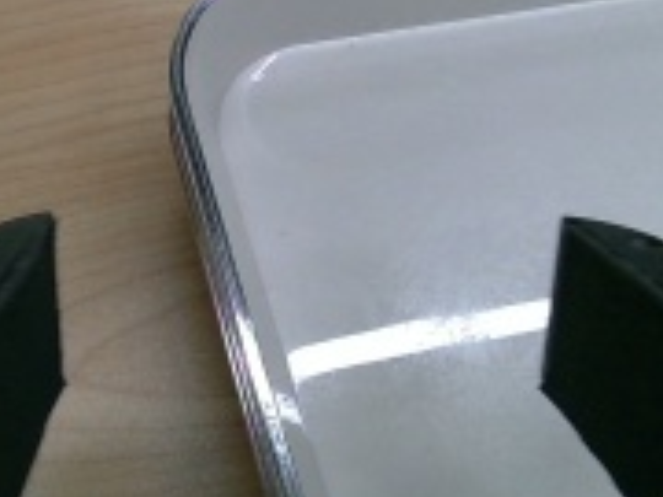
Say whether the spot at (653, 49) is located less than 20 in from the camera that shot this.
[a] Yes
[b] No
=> [a]
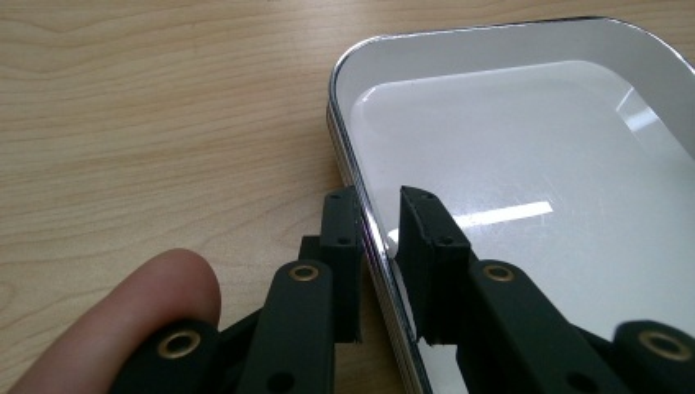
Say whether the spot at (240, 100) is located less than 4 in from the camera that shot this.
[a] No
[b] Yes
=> [a]
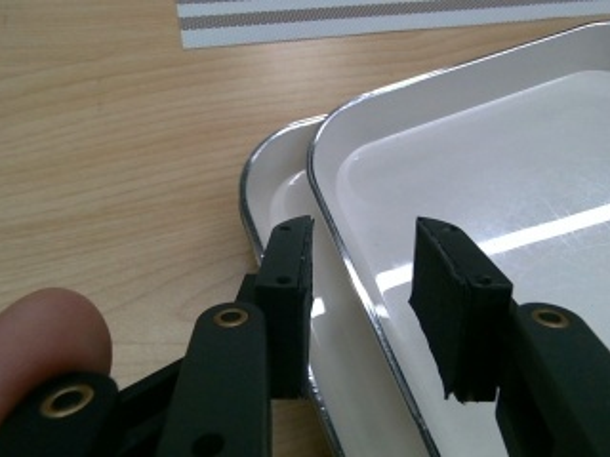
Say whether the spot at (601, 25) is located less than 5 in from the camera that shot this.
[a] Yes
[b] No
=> [b]
